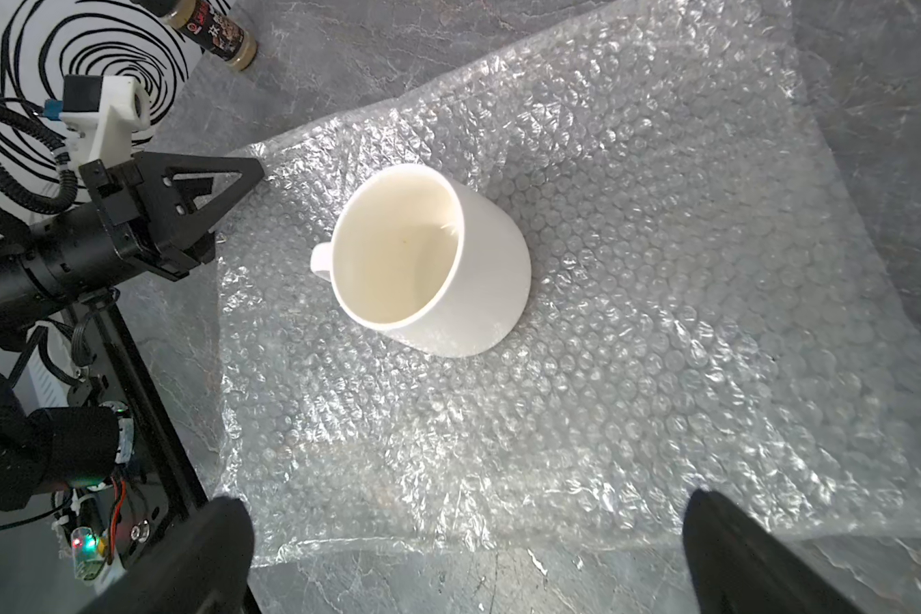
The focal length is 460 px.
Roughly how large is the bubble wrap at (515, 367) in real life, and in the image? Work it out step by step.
Physical span: about 44.3 cm
Opposite edges: (221, 481), (865, 233)
Span in the image = sqrt((865 - 221)^2 + (481 - 233)^2) = 690 px
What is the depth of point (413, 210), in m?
0.276
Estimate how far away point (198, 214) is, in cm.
33.2
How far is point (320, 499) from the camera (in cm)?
31.7
